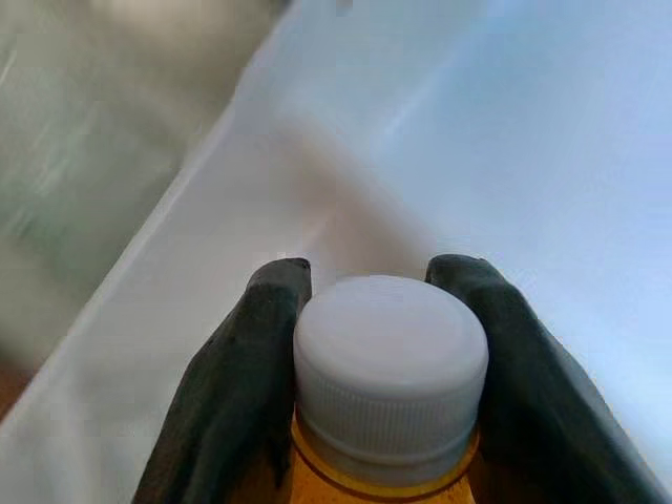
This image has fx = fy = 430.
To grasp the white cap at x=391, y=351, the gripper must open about 2.6 cm.
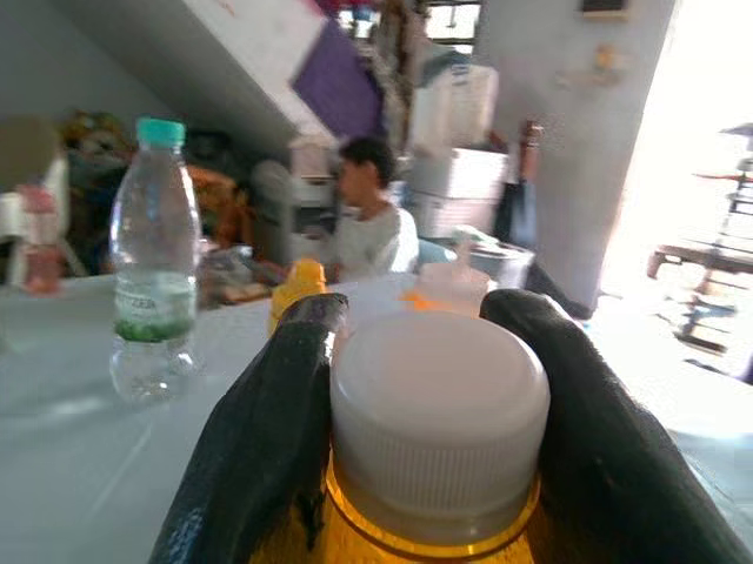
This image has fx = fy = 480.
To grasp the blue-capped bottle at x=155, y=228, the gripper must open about 6.1 cm.
